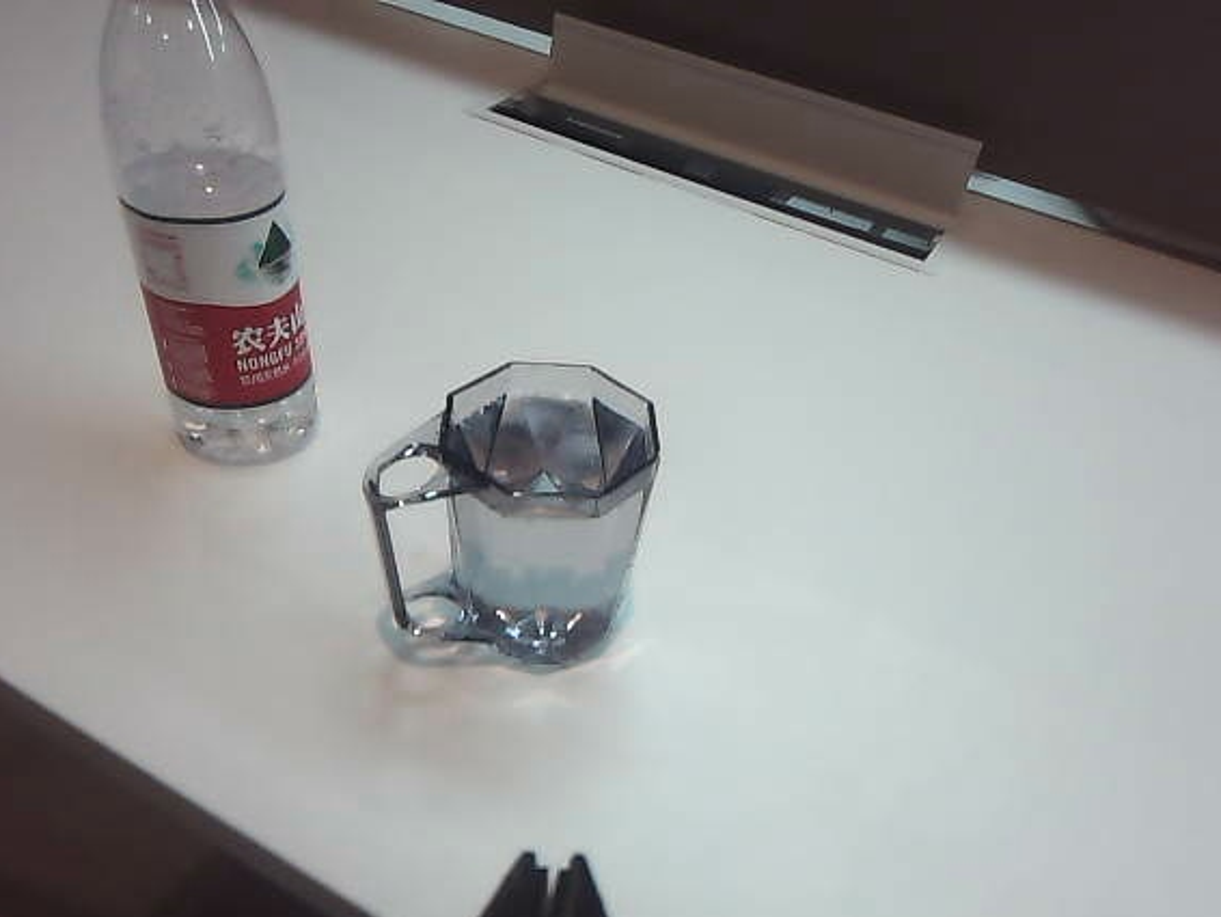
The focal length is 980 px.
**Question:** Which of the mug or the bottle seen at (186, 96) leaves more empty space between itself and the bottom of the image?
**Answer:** The bottle

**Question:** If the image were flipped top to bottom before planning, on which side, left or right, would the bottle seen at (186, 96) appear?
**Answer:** Left

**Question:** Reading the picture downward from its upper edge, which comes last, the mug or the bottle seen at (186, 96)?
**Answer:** The mug

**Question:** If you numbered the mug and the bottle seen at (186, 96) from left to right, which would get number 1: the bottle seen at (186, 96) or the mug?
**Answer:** The bottle

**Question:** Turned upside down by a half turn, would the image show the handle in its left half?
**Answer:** No

